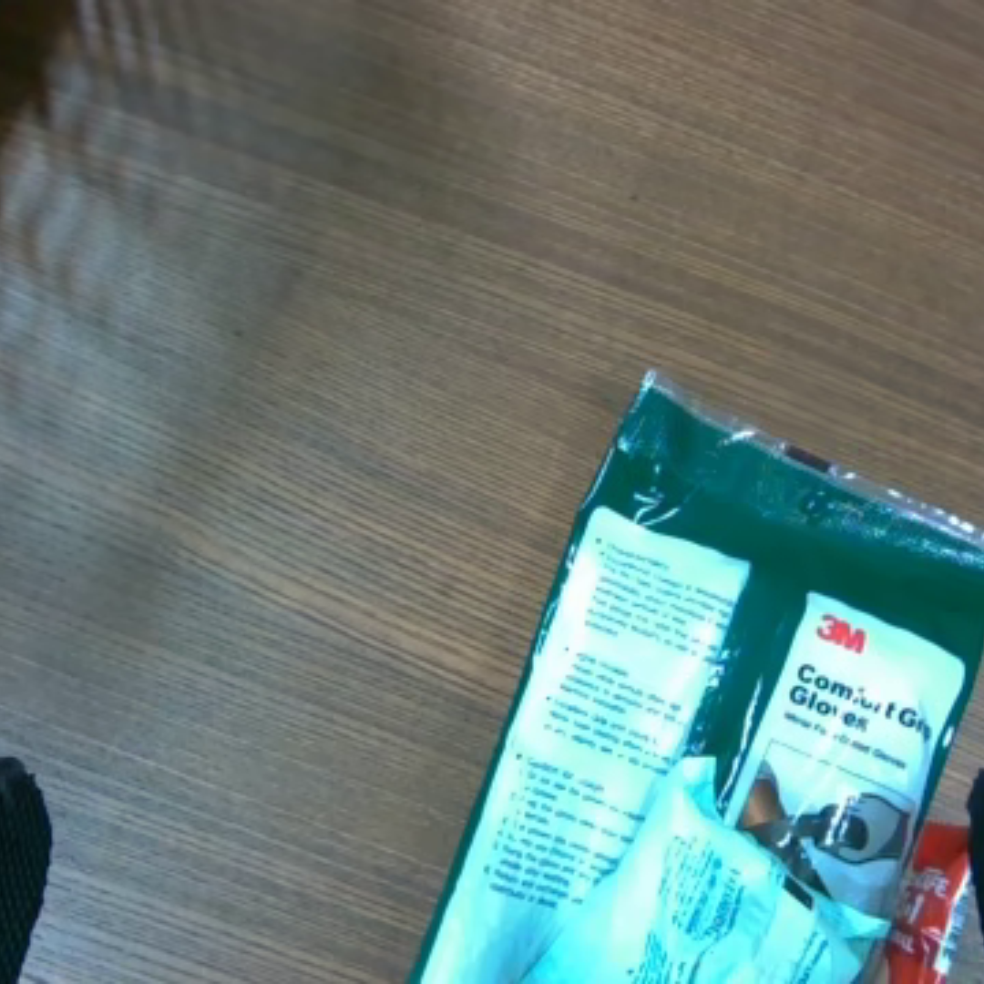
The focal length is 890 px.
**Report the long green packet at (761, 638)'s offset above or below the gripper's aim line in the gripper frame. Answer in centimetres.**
down by 8.5 centimetres

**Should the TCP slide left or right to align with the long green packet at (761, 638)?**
right

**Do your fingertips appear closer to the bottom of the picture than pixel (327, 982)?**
no

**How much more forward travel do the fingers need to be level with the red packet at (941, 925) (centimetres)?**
10.1 centimetres

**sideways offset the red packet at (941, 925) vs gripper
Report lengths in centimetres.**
right by 12.3 centimetres

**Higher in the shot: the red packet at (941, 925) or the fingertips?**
the fingertips

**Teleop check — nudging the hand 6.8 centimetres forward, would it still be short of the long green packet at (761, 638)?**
yes

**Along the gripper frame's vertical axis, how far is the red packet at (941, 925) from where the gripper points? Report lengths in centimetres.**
down by 14.9 centimetres

